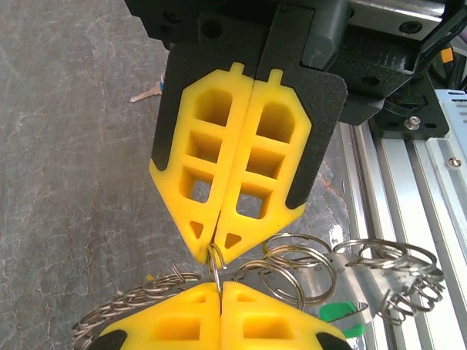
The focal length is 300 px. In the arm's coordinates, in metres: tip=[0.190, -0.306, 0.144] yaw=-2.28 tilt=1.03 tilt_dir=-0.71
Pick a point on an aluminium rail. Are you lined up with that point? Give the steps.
Aluminium rail: at (405, 193)
Going straight down, the gripper lands at: (224, 343)
Gap right in the picture ≈ 0.160 m
Gap up in the picture ≈ 0.115 m
Picture right, in the arm's axes = (cos(yaw), sin(yaw)) = (cos(-2.28), sin(-2.28)) = (-0.651, -0.759)
Picture up, in the arm's axes = (-sin(yaw), cos(yaw)) = (0.759, -0.651)
Move = gap right × picture right + gap up × picture up = 0.160 × (-0.651, -0.759) + 0.115 × (0.759, -0.651) = (-0.017, -0.196) m
Goal = tip + move = (0.190, -0.306) + (-0.017, -0.196) = (0.173, -0.502) m
Distance to move = √((-0.017)² + (-0.196)²) = 0.197 m
Lined up (within 0.02 m)? 0.197 ≥ 0.02, so no
